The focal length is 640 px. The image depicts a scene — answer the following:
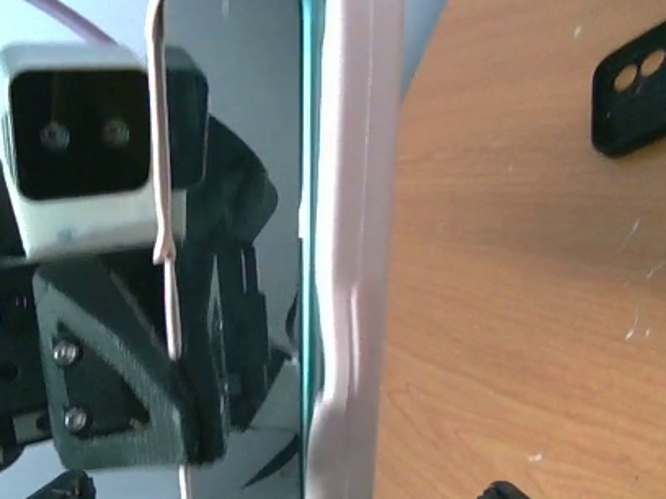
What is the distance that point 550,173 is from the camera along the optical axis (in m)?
0.441

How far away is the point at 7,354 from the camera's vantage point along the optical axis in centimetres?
19.4

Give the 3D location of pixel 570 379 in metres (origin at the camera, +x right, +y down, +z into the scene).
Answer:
(0.130, 0.072, 0.359)

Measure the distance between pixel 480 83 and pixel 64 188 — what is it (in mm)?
445

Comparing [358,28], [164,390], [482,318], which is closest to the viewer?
[358,28]

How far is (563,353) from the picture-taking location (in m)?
0.369

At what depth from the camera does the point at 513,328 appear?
0.412 m

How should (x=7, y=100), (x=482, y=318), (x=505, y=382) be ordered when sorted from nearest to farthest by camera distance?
(x=7, y=100) → (x=505, y=382) → (x=482, y=318)

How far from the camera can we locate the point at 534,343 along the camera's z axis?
391mm

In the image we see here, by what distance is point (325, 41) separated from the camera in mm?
77

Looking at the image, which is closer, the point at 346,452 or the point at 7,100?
the point at 346,452

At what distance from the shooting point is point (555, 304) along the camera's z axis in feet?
1.282

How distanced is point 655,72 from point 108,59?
33.6 centimetres

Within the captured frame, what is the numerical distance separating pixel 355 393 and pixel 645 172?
0.344 meters

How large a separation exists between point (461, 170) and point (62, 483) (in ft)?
1.583

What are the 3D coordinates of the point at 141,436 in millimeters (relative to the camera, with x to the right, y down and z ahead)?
(-48, 47, 156)

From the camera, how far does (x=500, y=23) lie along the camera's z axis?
57.6 cm

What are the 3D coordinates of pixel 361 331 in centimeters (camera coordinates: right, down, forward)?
(0.4, 1.1, 8.4)

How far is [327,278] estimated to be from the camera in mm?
81

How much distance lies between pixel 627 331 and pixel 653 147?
0.364ft

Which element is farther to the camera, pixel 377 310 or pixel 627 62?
pixel 627 62

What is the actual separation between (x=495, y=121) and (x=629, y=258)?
0.643 ft

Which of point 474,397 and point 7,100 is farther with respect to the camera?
point 474,397
